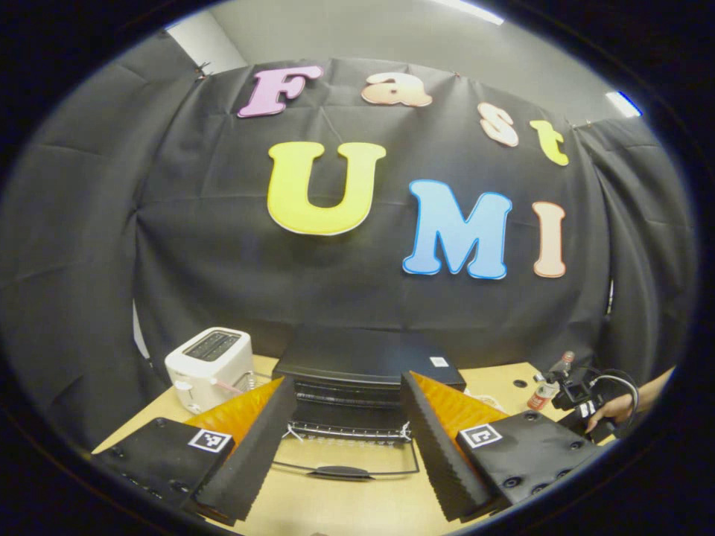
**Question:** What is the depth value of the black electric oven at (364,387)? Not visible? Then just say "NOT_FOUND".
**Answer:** about 35.0 cm

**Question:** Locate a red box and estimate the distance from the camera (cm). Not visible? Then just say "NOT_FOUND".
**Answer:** NOT_FOUND

